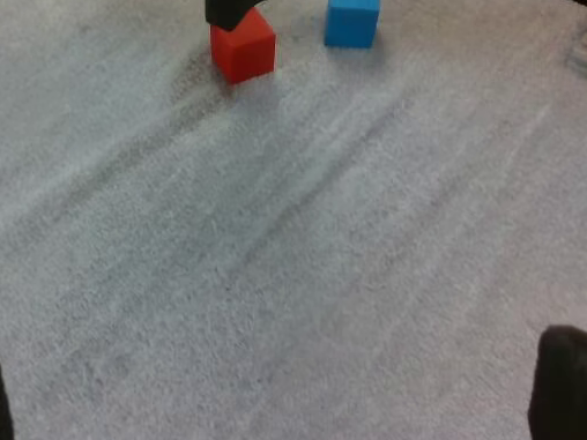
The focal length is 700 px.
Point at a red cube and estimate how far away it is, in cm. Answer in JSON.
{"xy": [244, 52], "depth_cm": 52.7}
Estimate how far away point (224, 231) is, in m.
0.46
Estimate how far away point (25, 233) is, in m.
0.46
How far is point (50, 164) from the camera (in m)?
0.49
